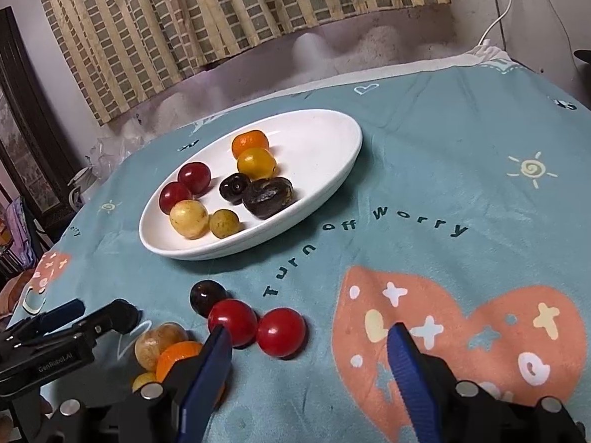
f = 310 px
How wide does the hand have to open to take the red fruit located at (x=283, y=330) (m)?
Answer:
About 0.029 m.
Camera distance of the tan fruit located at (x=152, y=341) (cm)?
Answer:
It's about 17.8 cm away.
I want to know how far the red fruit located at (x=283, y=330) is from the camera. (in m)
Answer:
Looks like 0.169 m.
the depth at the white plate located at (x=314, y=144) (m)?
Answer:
0.346 m, roughly.
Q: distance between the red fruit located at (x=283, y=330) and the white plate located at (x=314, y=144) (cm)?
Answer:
About 24.5 cm.
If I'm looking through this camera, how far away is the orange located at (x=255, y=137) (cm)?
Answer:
The orange located at (x=255, y=137) sits about 34.4 cm away.
